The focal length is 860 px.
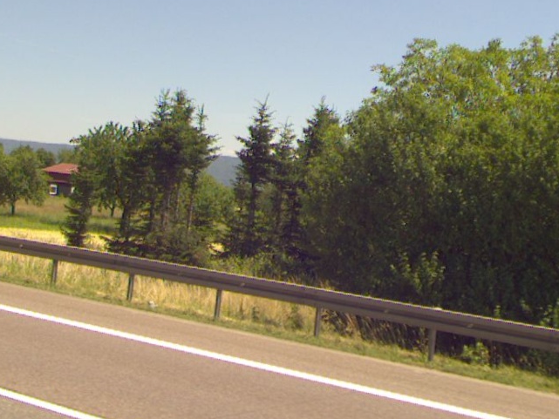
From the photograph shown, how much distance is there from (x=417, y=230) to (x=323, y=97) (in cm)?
2891

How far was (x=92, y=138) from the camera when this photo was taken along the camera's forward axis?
206 feet

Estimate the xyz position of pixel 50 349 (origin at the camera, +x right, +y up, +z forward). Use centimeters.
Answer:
(-251, -148, 938)

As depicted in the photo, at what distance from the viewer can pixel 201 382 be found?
8.62 m

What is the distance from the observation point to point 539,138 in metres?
15.8

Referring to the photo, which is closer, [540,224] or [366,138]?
[540,224]

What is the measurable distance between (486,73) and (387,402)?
32.8 meters

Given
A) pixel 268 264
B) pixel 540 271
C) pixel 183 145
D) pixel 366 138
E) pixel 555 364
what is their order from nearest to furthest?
pixel 555 364 → pixel 540 271 → pixel 366 138 → pixel 183 145 → pixel 268 264

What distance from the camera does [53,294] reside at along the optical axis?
1559 cm

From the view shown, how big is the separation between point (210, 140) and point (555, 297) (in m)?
20.4

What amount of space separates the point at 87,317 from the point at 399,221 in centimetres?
685

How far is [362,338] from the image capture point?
15451mm

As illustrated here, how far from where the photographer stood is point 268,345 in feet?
40.6

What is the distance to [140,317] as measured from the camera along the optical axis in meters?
13.8

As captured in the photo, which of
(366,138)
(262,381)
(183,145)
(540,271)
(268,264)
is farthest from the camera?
(268,264)

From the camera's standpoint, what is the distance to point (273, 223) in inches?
1564

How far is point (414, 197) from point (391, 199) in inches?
27.3

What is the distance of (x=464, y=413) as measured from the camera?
30.5 ft

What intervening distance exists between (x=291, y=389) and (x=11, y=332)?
3.72m

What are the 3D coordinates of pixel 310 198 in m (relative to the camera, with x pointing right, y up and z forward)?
(0.64, 0.22, 17.58)

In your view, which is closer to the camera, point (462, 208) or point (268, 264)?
point (462, 208)

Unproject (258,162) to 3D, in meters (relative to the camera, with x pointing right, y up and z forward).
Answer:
(-0.94, 2.07, 39.81)

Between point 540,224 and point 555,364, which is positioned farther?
point 540,224
